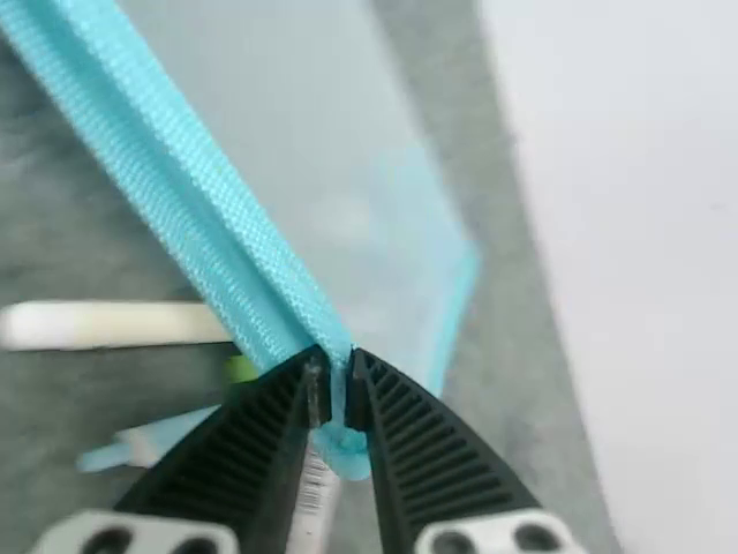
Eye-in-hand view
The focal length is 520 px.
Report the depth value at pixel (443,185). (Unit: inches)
12.2 in, roughly.

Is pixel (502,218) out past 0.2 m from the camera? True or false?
true

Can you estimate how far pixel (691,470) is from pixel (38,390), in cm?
Roughly 49.0 cm in a straight line.

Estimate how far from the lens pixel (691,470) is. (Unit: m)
Maybe 0.444 m.

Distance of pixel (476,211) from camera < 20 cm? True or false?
false

